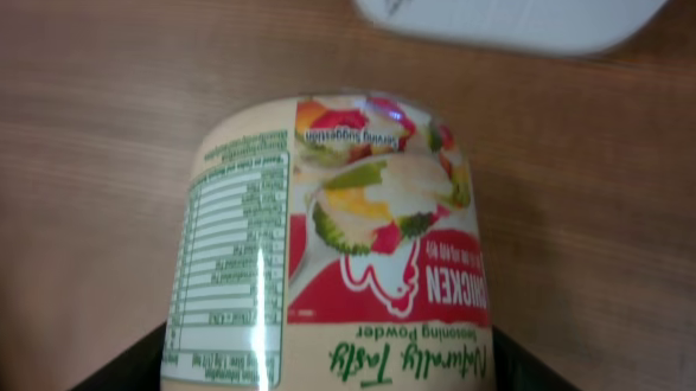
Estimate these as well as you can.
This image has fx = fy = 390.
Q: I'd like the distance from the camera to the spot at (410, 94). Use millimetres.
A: About 150 mm
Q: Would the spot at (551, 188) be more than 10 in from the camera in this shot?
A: Nope
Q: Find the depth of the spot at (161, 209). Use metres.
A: About 0.157 m
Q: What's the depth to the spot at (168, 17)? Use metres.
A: About 0.169 m
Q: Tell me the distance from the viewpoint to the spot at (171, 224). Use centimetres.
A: About 15.6 cm
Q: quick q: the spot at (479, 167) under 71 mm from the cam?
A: Nope
